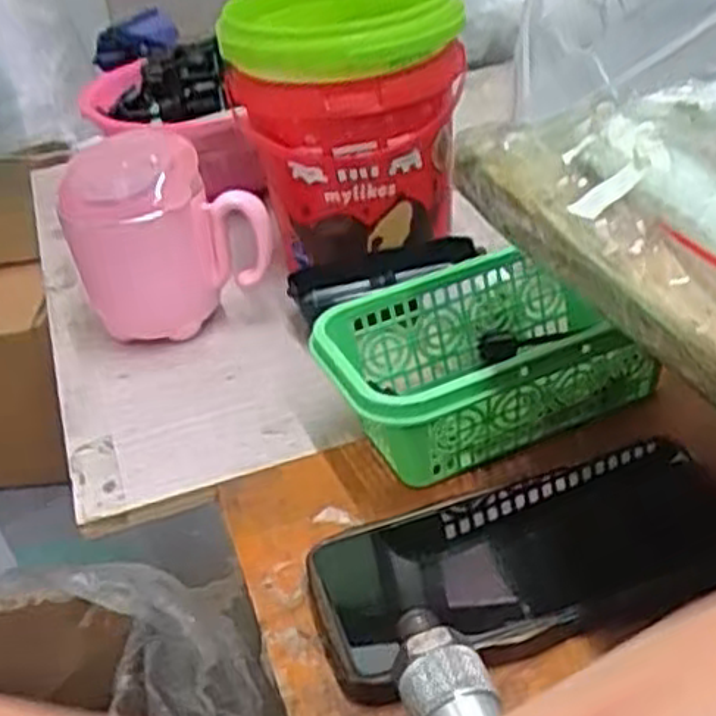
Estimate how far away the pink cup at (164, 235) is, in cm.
54.5
